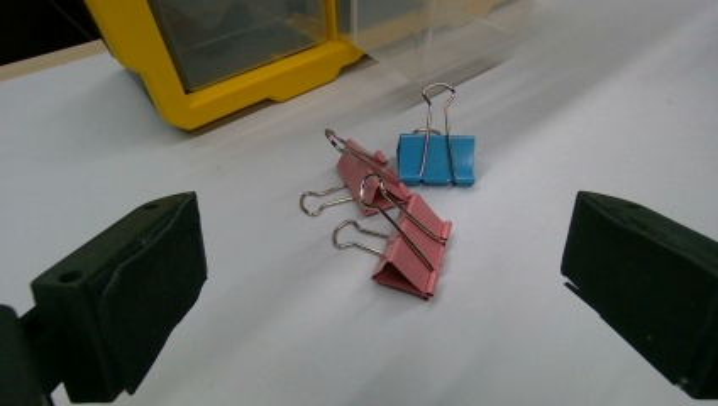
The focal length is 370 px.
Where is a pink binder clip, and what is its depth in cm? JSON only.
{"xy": [407, 269], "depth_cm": 15.5}
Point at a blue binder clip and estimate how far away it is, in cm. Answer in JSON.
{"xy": [434, 154], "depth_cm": 20.4}
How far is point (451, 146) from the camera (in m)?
0.20
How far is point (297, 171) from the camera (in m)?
0.22
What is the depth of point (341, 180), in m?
0.21
